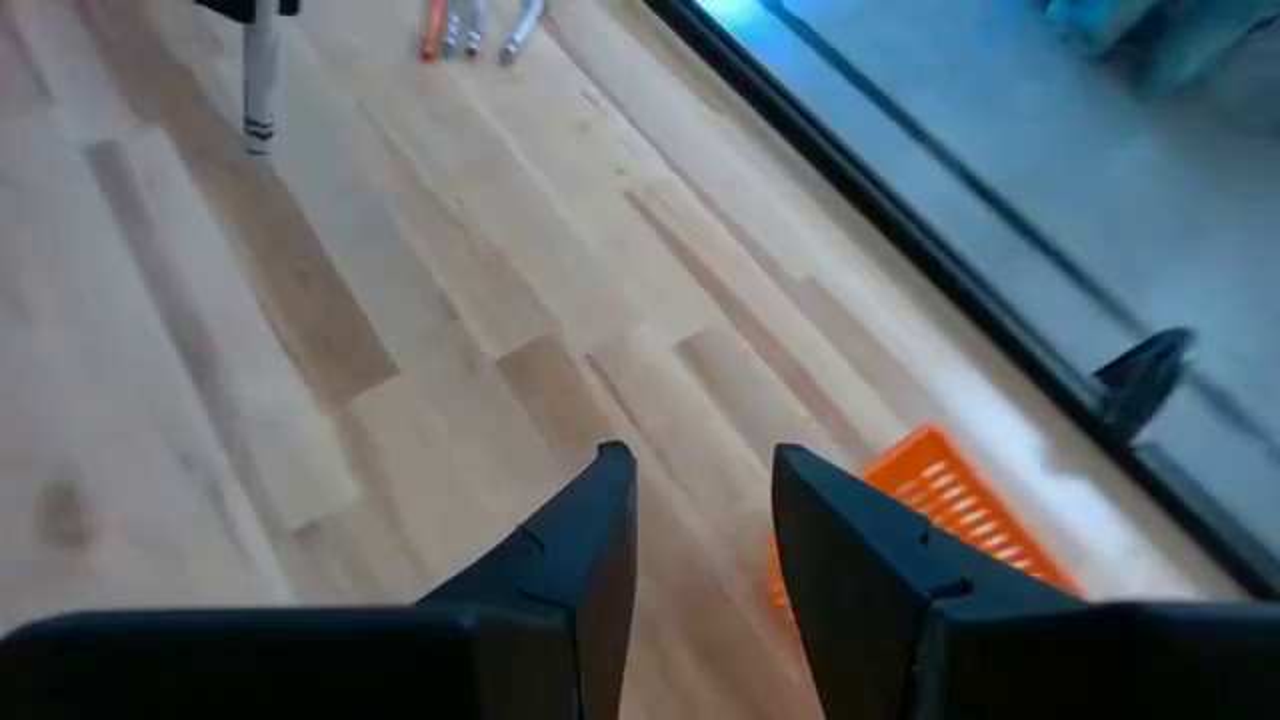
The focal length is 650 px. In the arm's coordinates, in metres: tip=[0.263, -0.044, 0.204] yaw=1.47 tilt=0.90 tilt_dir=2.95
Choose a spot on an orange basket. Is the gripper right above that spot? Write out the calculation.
Orange basket: pixel (923, 473)
Going straight down, the gripper lands at: (623, 639)
Offset right in the image ≈ 0.148 m
Offset up in the image ≈ 0.077 m
Image right, in the arm's axes = (cos(yaw), sin(yaw)) = (cos(1.47), sin(1.47)) = (0.101, 0.995)
Image up, in the arm's axes = (-sin(yaw), cos(yaw)) = (-0.995, 0.101)
Move = offset right * image right + offset up * image up = 0.148 * (0.101, 0.995) + 0.077 * (-0.995, 0.101) = (-0.062, 0.155) m
New position = tip + move = (0.263, -0.044) + (-0.062, 0.155) = (0.201, 0.111) m
Distance to move = sqrt((-0.062)^2 + 0.155^2) = 0.167 m
Lined up (within 0.02 m)? 0.167 >= 0.02, so no
